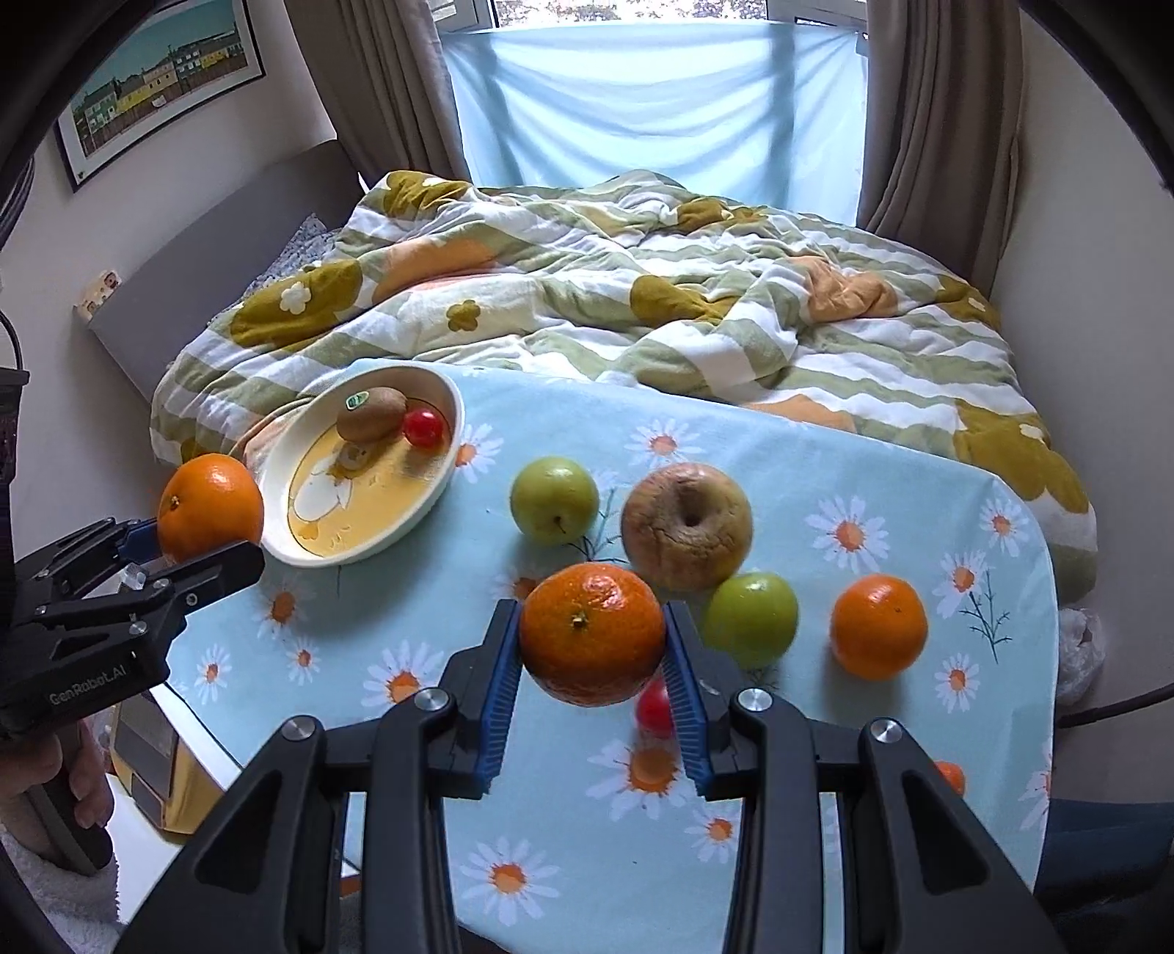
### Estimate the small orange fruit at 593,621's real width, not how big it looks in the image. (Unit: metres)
0.034 m

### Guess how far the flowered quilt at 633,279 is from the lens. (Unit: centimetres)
68.6 cm

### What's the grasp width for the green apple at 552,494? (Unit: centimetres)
5.2 cm

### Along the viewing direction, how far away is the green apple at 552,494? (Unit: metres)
0.256 m

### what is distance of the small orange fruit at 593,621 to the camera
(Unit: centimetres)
9.7 cm

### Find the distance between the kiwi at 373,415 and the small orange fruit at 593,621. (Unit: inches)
12.2 in

